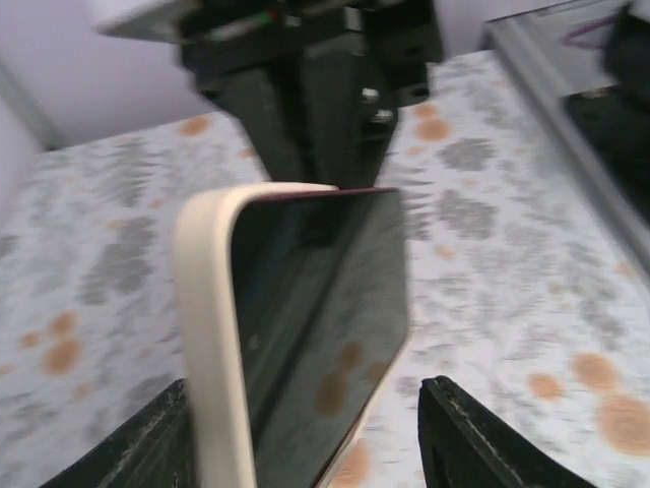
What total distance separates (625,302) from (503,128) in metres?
0.241

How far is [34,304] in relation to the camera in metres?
0.487

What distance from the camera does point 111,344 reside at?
0.435m

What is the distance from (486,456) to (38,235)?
642mm

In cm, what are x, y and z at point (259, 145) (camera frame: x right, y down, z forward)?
(-2.4, -3.6, 16.0)

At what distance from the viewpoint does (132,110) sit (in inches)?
27.49

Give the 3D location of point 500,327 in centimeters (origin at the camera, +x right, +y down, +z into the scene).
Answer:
(14.7, 7.0, 37.7)

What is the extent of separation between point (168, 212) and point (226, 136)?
0.146 metres

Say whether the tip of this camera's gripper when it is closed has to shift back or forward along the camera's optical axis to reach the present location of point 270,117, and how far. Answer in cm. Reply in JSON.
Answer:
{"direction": "forward", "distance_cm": 6.1}

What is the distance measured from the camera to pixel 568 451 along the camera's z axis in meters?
0.313

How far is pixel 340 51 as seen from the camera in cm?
14.6

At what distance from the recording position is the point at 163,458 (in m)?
0.069

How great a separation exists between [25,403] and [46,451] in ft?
0.205

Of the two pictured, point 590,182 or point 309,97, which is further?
point 590,182

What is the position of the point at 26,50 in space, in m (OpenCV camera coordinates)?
(-0.433, -0.281, 0.610)

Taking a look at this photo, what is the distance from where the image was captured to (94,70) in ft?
2.108

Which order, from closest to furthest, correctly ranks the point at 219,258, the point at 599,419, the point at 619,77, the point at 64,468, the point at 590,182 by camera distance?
the point at 219,258, the point at 599,419, the point at 64,468, the point at 619,77, the point at 590,182

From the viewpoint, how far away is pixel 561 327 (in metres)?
0.368

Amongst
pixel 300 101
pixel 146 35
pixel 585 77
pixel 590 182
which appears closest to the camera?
pixel 146 35

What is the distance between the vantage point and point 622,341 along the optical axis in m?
0.353

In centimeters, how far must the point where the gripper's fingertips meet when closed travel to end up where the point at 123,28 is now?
11.3

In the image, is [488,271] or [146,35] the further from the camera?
[488,271]

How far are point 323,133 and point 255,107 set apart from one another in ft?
0.088

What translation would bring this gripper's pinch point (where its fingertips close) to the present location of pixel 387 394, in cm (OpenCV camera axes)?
(5.3, 8.8, 26.3)

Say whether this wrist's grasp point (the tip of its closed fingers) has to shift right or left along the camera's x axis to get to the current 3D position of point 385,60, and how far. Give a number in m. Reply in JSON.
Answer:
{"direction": "right", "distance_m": 0.026}

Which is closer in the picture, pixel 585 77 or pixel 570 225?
pixel 570 225

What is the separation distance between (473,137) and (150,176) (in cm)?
42.0
